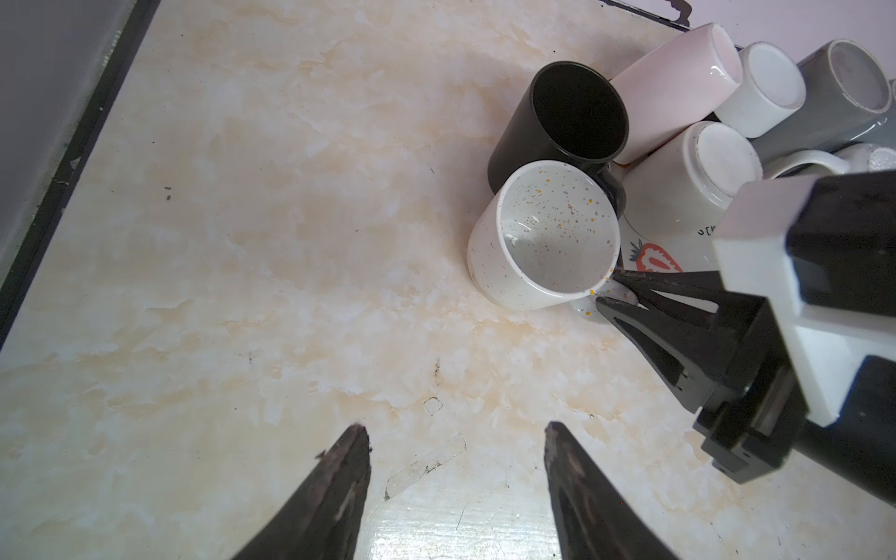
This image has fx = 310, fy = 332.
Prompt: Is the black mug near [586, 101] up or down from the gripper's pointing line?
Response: Up.

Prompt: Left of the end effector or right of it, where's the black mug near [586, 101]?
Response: Right.

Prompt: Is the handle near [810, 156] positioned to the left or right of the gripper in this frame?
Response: Right.

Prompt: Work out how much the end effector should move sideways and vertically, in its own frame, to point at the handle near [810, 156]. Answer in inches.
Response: Right 14.0 in; up 1.6 in.

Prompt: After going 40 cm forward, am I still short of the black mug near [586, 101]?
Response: No.

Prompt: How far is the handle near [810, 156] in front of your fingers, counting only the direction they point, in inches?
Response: 10.1 in.

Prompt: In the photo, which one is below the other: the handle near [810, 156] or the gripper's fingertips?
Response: The gripper's fingertips.

